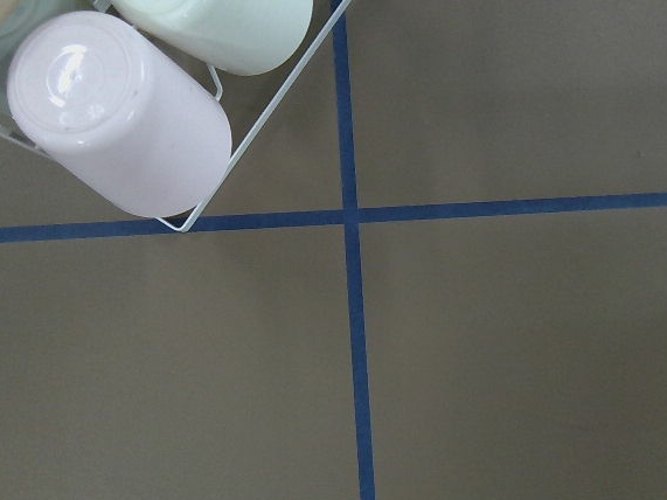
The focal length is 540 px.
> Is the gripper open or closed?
Can't tell; no gripper is visible.
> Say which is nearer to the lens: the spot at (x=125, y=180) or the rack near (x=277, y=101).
spot at (x=125, y=180)
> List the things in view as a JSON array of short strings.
["white cup", "pale green cup", "white wire rack", "blue lines", "brownish-grey surface"]
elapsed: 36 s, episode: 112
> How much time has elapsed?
36 s
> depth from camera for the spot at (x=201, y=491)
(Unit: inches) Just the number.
14.1
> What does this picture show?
Upside-down cups, white and pale green, sit in a white wire rack at the upper left, above a brownish-grey surface marked with crossing blue lines.
